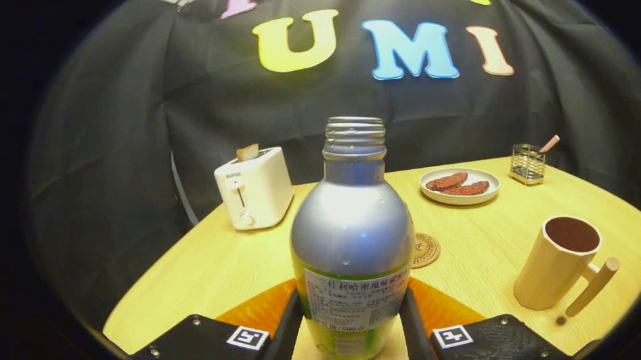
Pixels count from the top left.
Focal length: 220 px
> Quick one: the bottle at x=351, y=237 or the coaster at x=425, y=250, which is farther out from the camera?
the coaster
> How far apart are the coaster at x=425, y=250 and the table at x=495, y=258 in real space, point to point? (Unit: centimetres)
approximately 10.9cm
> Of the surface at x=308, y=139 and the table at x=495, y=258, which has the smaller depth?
the table at x=495, y=258
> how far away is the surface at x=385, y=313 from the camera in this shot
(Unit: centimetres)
approximately 9.3cm
